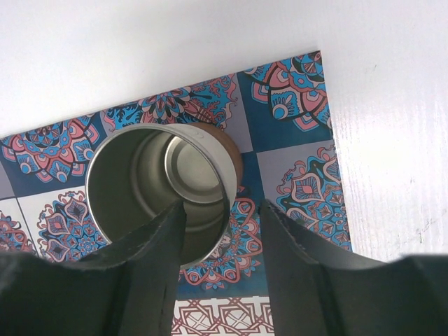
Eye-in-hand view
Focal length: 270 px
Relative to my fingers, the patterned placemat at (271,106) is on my right.
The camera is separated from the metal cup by 19.3 cm.
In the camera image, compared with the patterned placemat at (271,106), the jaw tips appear lower.
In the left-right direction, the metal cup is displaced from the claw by 5.2 cm left.
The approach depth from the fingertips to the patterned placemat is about 7.6 cm.
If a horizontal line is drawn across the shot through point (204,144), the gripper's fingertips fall below it.
